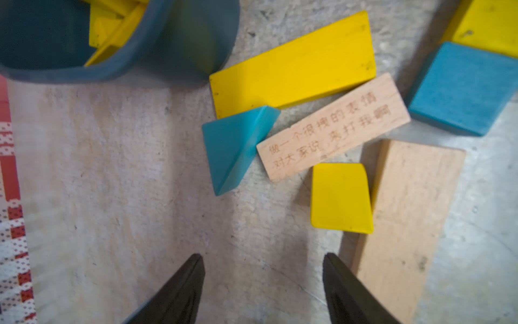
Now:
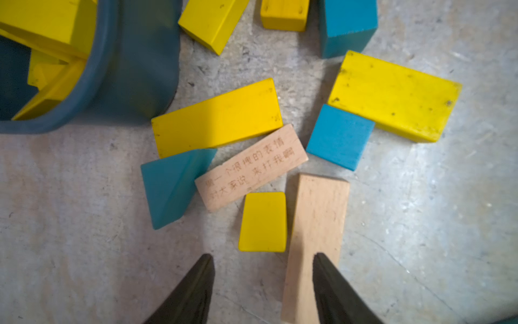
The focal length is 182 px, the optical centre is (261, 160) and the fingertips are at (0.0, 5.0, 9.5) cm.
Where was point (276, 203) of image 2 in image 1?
[355, 176]
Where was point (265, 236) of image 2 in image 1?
[341, 213]
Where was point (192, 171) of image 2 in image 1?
[255, 134]
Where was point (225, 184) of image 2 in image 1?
[293, 150]
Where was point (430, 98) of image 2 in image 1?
out of view
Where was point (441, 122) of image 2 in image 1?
out of view
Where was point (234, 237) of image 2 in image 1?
[296, 212]
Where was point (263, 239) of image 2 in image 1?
[338, 216]
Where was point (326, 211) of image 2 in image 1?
[424, 188]
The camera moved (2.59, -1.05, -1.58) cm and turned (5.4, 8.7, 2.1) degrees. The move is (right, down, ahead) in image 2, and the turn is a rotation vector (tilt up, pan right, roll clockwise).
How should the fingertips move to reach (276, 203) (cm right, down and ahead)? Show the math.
In image 1: (355, 176)
Lens distortion: small
Corrected for the turn = (355, 176) rotated by (-5.4, -8.7, -2.1) degrees = (324, 189)
Shift in x = 324 - 276 = 48 px
Pixels from centre = 324 - 261 = 63 px
Depth = (focal length * move right - pixels from centre * move ahead) / shift = (182 * 2.59 - 63 * (-1.58)) / 48 = (471.38 - (-99.54)) / 48 = 570.92 / 48 = 11.9 cm
Right of the camera = (x - centre x) * depth / focal length = (276 - 261) * 11.9 / 182 = 1.0 cm
Down from the camera = (y - centre y) * depth / focal length = (203 - 160) * 11.9 / 182 = 2.8 cm
Offset = (right, down, depth) - fingertips = (1.0, 2.8, 11.9) - (0.0, 5.0, 9.5) = (1.0, -2.2, 2.4) cm
If I closed now, would that point be between the fingertips? no
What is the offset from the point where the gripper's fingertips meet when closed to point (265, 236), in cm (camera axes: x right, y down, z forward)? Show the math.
In image 1: (341, 213)
Lens distortion: small
Corrected for the turn = (341, 213) rotated by (-5.4, -8.7, -2.1) degrees = (314, 226)
Shift in x = 314 - 265 = 49 px
Pixels from centre = 314 - 261 = 53 px
Depth = (focal length * move right - pixels from centre * move ahead) / shift = (182 * 2.59 - 53 * (-1.58)) / 49 = (471.38 - (-83.74)) / 49 = 555.12 / 49 = 11.3 cm
Right of the camera: about 0.2 cm
Down from the camera: about 4.4 cm
Offset = (right, down, depth) - fingertips = (0.2, 4.4, 11.3) - (0.0, 5.0, 9.5) = (0.2, -0.6, 1.8) cm
If I closed now, would that point be between the fingertips? no
